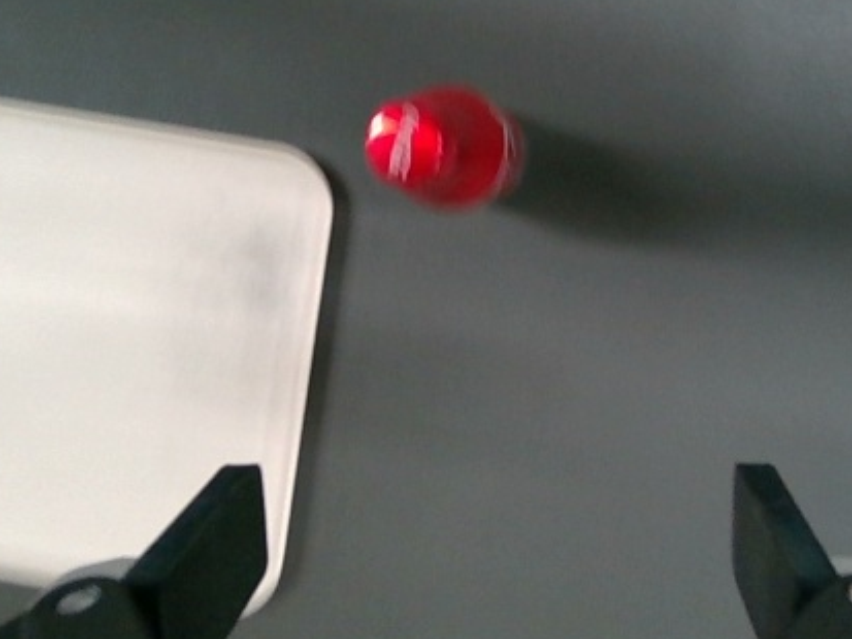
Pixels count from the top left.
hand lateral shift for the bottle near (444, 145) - left 0.022 m
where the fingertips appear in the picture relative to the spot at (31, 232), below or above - below
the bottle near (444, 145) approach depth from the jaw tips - 0.117 m
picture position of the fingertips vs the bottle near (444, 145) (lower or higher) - lower
